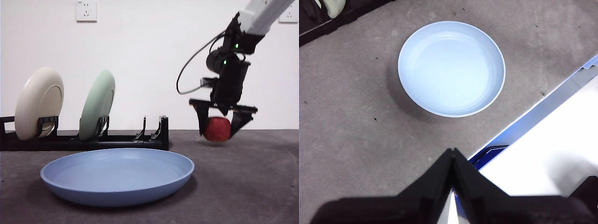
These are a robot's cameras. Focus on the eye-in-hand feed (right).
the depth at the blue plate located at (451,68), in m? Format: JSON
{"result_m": 0.415}
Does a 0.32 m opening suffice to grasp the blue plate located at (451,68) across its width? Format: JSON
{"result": true}
